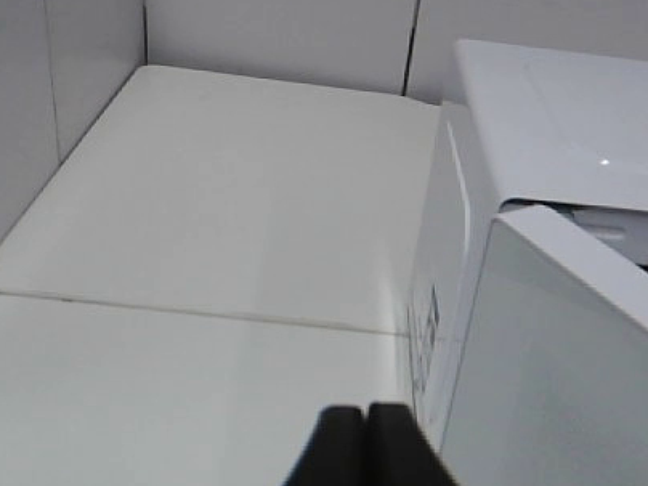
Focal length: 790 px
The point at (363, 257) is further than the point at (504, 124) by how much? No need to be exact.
by 323 mm
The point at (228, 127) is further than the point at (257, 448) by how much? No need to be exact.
by 436 mm
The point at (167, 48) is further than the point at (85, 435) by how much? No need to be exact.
by 576 mm
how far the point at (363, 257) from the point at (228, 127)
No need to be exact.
My estimate is 299 mm.
